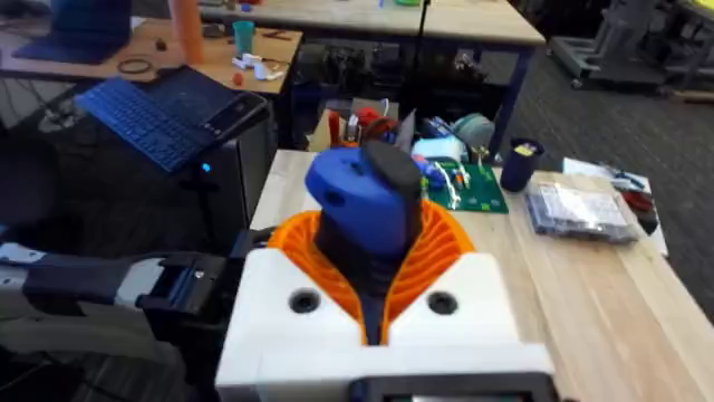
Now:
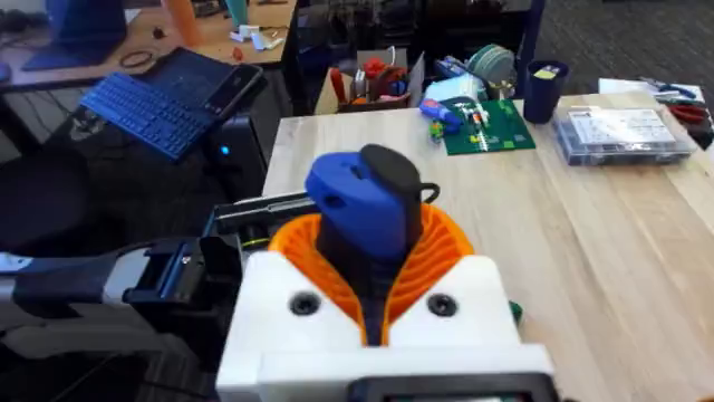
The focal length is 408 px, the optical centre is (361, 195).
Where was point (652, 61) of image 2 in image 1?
[608, 149]
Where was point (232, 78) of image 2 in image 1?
[235, 104]
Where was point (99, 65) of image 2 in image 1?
[96, 65]
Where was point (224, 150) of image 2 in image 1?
[205, 167]
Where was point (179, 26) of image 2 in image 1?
[183, 42]
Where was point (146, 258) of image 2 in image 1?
[160, 268]
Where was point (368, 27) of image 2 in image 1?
[359, 73]
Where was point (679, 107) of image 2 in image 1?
[631, 196]
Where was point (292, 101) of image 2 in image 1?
[278, 130]
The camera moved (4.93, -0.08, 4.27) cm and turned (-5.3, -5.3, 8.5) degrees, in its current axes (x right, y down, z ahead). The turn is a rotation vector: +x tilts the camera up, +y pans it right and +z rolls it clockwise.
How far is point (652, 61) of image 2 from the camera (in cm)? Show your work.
In image 1: (608, 149)
Lens distortion: small
Corrected for the turn = (608, 149) rotated by (5.3, 5.3, -8.5) degrees = (655, 64)
Shift in x = 655 - 652 = 3 px, too small to triangulate
Estimated depth ≈ 239.3 cm
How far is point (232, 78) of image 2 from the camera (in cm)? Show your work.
In image 1: (235, 104)
Lens distortion: small
Corrected for the turn = (235, 104) rotated by (5.3, 5.3, -8.5) degrees = (258, 83)
Shift in x = 258 - 232 = 26 px
Pixels from centre = 258 - 361 = -103 px
Depth = (focal length · move right - pixels from centre · move ahead) / shift = (408 · 4.93 - (-103) · 4.27) / 26 = (2011.44 - (-439.81)) / 26 = 2451.25 / 26 = 94.3 cm
